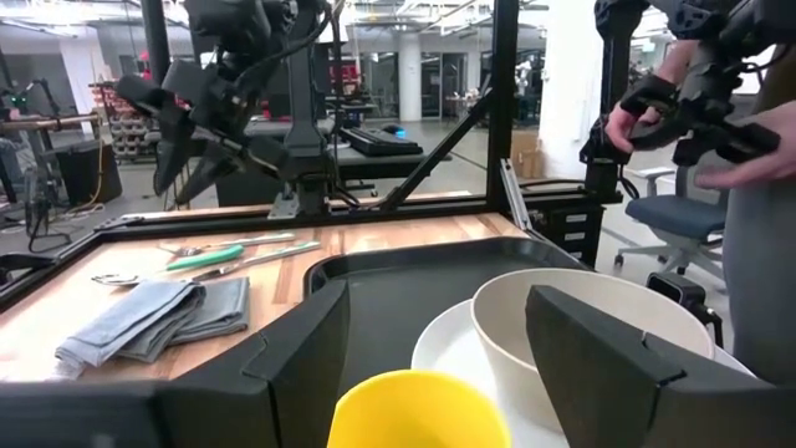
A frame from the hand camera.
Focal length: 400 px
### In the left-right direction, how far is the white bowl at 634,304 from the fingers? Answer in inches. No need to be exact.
8 to the right

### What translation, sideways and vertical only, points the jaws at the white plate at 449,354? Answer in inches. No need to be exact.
1 to the right and 7 down

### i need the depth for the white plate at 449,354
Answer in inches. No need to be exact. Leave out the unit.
15

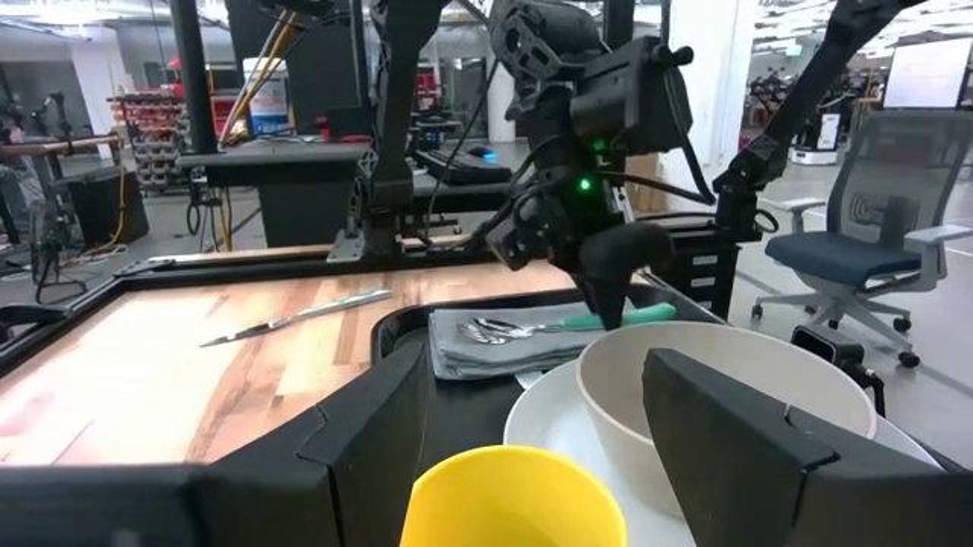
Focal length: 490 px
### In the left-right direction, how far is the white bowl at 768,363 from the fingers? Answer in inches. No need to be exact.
7 to the right

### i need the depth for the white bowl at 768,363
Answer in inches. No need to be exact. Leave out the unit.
14

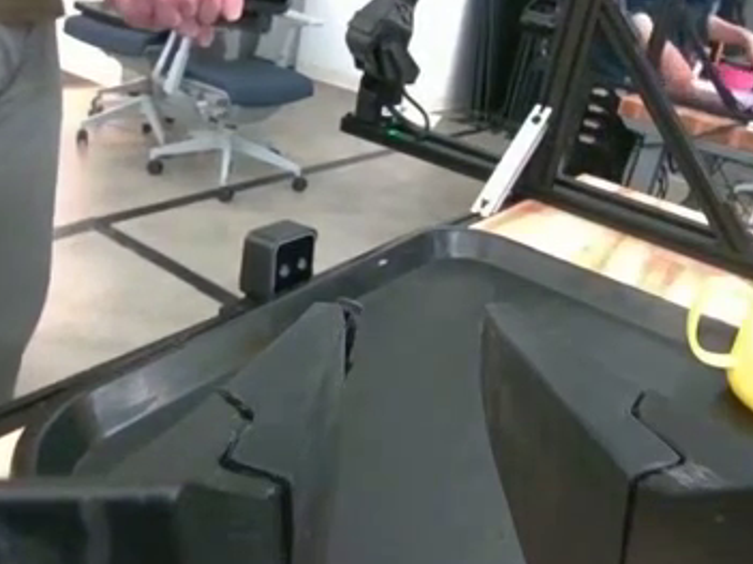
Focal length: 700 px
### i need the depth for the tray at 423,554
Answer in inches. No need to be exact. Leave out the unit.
12

